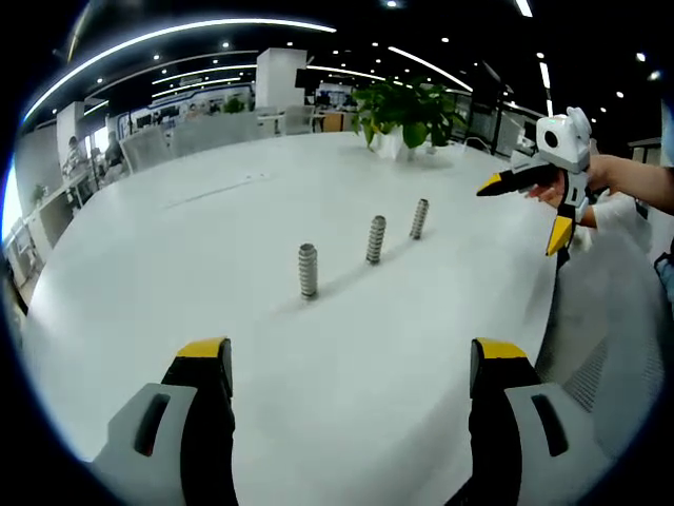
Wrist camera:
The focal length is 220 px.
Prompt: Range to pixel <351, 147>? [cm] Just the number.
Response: 83.1

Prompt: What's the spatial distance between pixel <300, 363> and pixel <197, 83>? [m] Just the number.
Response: 6.477

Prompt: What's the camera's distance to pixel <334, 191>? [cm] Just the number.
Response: 43.4

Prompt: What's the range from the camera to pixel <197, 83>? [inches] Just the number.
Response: 137.5

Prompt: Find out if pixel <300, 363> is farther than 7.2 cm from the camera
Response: Yes

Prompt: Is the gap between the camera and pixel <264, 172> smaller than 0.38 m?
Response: No

